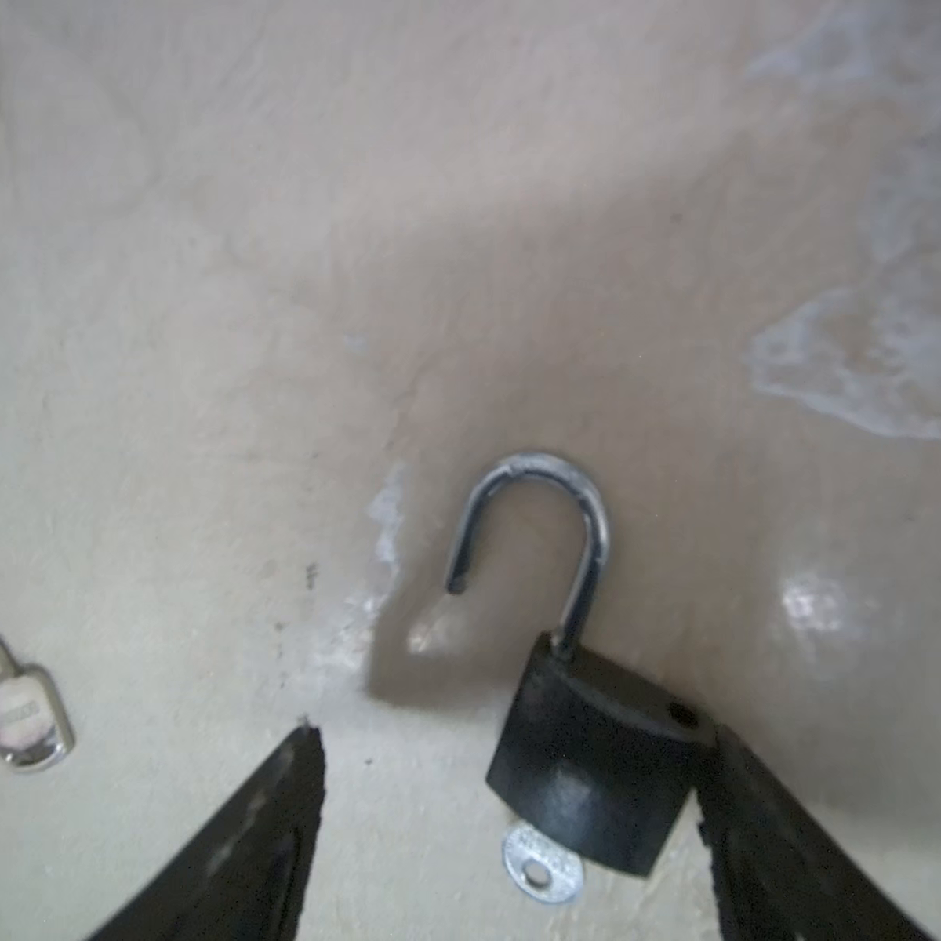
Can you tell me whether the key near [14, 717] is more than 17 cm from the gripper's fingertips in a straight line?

no

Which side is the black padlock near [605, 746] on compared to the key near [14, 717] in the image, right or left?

right

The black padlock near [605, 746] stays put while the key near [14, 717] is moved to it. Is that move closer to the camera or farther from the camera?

closer

